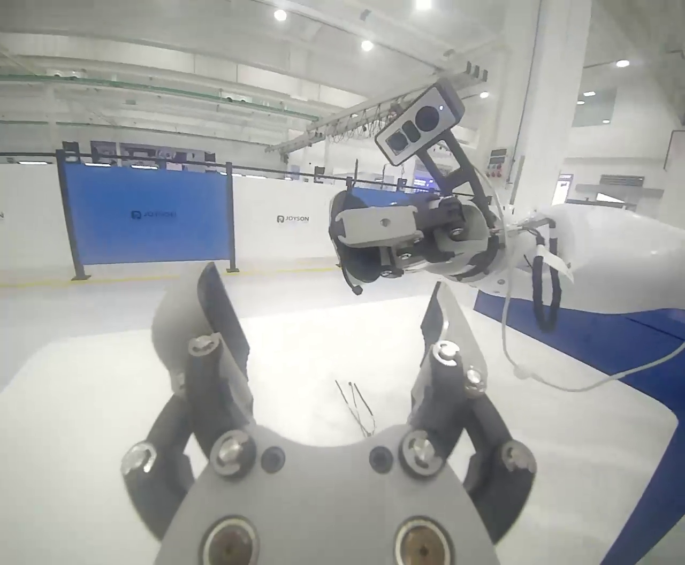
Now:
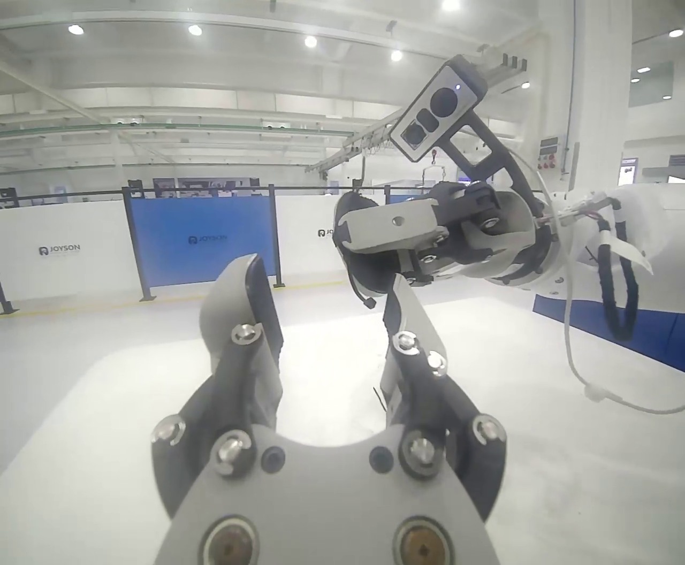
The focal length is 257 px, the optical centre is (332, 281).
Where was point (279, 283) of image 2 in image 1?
[233, 268]
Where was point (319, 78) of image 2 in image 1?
[287, 55]
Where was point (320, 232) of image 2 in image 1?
[279, 218]
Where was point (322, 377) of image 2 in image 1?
[287, 370]
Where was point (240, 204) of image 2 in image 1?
[192, 180]
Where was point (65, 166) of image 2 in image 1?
out of view
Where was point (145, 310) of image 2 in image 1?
[79, 291]
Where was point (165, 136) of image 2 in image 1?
[108, 95]
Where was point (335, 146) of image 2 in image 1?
[299, 129]
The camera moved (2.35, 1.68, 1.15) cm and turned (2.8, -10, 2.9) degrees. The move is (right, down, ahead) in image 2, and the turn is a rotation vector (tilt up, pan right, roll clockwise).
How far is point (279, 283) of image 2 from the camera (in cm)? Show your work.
In image 1: (233, 268)
Lens distortion: small
With the camera's turn undone = (233, 268) rotated by (-2.8, 10, -2.9) degrees = (282, 285)
Shift in x = 282 − 279 = 3 px, too small to triangulate
Depth by eye ≈ 317.5 cm
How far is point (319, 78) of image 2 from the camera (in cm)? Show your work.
In image 1: (287, 55)
Lens distortion: too large to triangulate
Depth by eye ≈ 494.4 cm
